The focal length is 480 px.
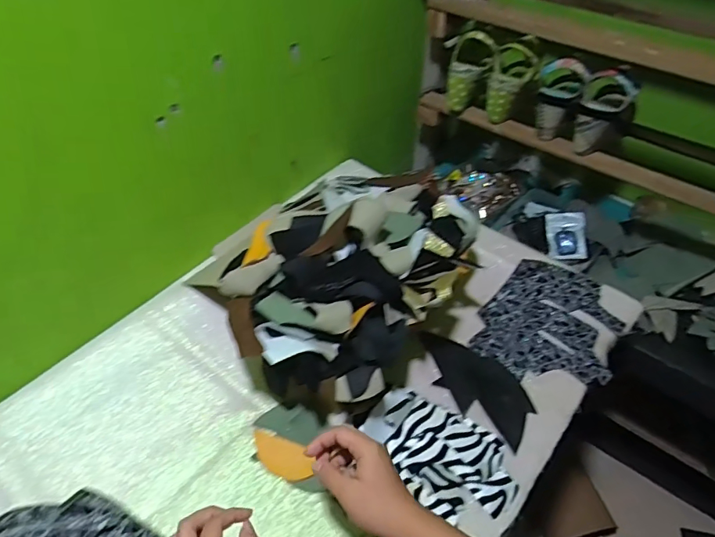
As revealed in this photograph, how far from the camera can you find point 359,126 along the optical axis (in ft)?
3.16

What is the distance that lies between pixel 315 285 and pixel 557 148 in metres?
0.58

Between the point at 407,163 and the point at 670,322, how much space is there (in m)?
0.62

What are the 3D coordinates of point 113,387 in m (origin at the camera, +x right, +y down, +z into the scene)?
(-0.338, 0.166, 0.665)

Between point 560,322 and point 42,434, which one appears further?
point 560,322

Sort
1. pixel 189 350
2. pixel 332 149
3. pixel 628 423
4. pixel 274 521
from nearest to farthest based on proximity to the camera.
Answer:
pixel 274 521
pixel 189 350
pixel 332 149
pixel 628 423

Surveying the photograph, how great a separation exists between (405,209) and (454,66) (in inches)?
13.68

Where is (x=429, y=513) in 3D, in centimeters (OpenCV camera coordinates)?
(6.2, 21.4, 41.7)

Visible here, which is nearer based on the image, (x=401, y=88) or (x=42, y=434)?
(x=42, y=434)

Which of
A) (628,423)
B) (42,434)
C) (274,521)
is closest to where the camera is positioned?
(274,521)

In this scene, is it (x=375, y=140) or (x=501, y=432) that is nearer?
(x=501, y=432)

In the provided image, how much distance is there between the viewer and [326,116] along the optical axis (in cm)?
90.5

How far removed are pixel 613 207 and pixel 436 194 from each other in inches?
23.43

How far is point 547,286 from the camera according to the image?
2.552 feet

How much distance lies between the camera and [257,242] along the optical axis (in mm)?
682

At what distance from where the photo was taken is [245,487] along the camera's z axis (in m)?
0.57

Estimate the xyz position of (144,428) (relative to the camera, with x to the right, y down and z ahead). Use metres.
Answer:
(-0.280, 0.210, 0.630)

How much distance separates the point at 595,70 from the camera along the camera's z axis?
784 millimetres

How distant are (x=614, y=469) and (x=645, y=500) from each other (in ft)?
0.31

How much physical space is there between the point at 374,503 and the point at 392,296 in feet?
0.78

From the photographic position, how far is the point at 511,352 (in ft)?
2.32

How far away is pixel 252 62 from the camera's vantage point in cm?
75.8

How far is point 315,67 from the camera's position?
2.770ft
